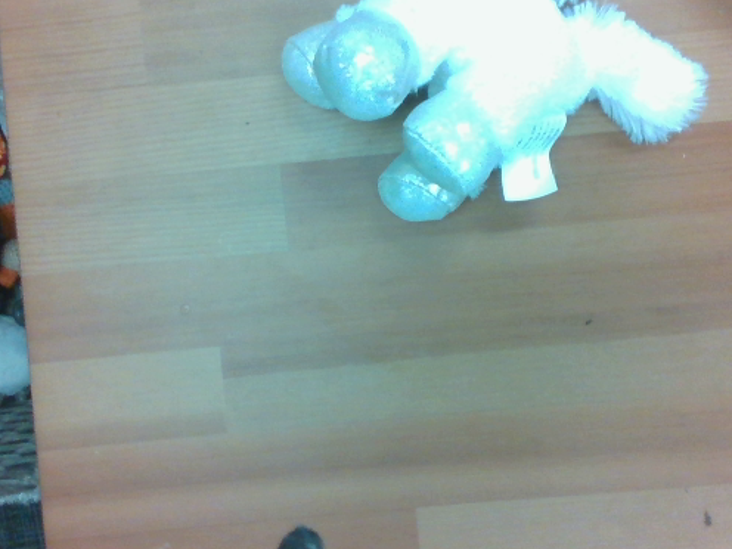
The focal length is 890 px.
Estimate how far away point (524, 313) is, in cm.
43.5
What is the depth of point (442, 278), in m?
0.436
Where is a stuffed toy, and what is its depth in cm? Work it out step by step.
Pixel: (505, 45)
Edges: (299, 92), (615, 8)
Size in pixels = √((615 − 299)² + (92 − 8)²) = 327 px
True size ≈ 15.2 cm
Distance from the camera = focal length × true size / size in pixels = 890 × 15.2 / 327 = 41.4 cm
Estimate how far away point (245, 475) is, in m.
0.437
